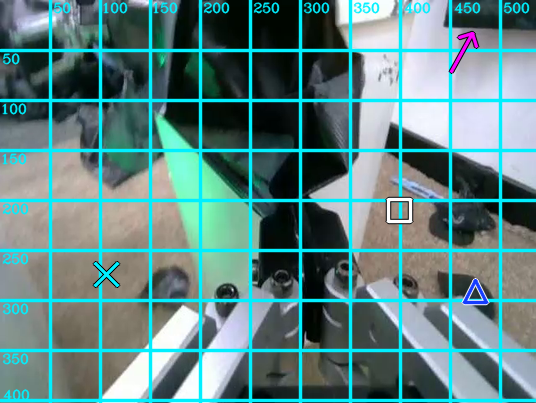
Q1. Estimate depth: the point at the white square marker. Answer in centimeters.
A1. 47.6 cm

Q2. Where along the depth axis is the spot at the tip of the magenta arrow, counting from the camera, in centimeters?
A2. 41.8 cm

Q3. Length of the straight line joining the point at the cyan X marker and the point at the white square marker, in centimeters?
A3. 48.5 cm

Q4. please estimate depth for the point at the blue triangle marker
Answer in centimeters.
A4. 36.0 cm

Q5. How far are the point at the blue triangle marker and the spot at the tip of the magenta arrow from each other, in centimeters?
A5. 29.5 cm

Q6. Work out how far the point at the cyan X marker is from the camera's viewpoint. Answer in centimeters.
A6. 40.5 cm

